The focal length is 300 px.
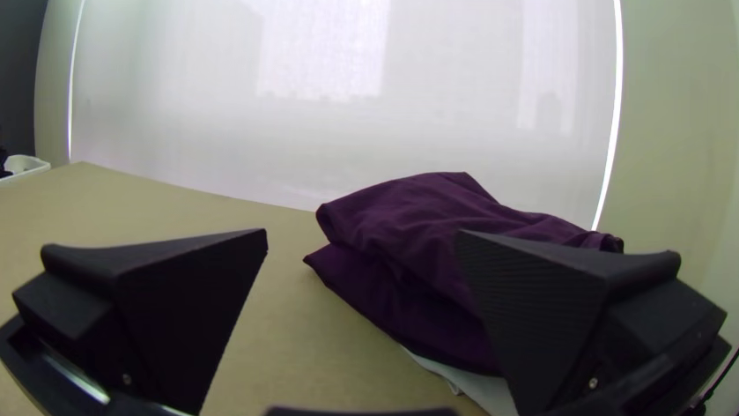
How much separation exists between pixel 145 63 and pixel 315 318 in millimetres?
870

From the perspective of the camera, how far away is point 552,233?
0.21 meters

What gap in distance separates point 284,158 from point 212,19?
1.391 feet

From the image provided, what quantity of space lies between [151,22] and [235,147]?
1.666ft

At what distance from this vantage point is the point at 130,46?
0.62 meters

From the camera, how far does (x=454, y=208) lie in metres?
0.30

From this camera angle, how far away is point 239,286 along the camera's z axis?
8.8cm

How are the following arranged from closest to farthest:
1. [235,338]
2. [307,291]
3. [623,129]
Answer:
[235,338], [307,291], [623,129]

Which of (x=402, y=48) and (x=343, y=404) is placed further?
(x=402, y=48)

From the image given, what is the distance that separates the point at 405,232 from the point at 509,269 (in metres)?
0.19

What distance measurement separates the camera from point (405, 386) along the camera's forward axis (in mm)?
220

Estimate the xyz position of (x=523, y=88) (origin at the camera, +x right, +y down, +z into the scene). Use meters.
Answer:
(0.354, -0.258, 0.583)

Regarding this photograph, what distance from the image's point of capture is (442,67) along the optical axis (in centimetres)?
58.9

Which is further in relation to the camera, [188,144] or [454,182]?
[188,144]

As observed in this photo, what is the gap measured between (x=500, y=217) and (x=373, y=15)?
0.53 metres

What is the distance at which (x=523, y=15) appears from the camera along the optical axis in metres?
0.53

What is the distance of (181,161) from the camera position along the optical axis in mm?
711

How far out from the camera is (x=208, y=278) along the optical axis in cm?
7.1

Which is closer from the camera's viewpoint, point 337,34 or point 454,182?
point 454,182

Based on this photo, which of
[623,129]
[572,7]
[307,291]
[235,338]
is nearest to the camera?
[235,338]

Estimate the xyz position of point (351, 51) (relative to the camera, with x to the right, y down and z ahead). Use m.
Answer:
(-0.040, -0.339, 0.597)

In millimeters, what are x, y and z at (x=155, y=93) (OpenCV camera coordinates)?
(-616, -301, 661)

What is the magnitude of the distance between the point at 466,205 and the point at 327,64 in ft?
1.58
